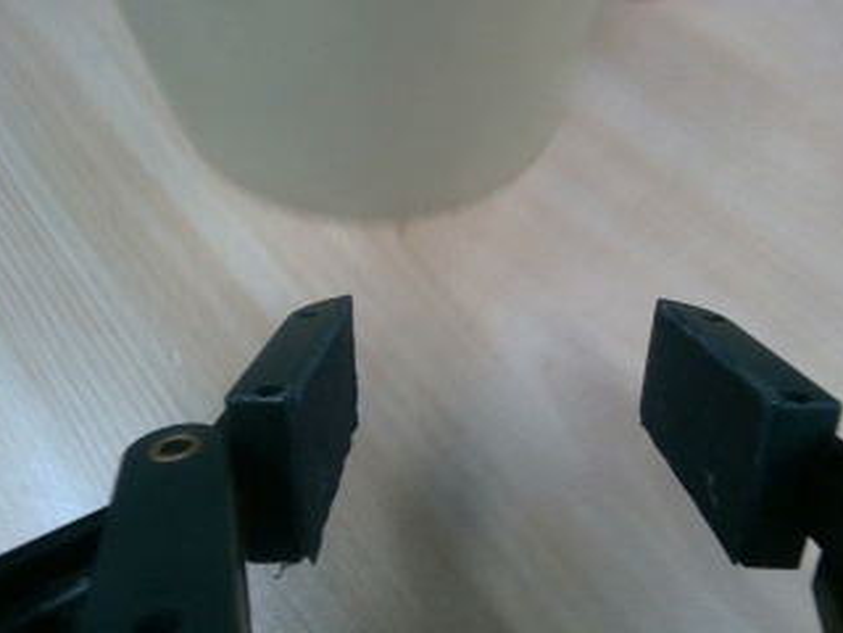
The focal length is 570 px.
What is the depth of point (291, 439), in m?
0.071
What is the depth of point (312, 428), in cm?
7.7
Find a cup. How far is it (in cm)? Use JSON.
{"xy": [370, 106], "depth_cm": 14.2}
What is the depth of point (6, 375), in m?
0.147
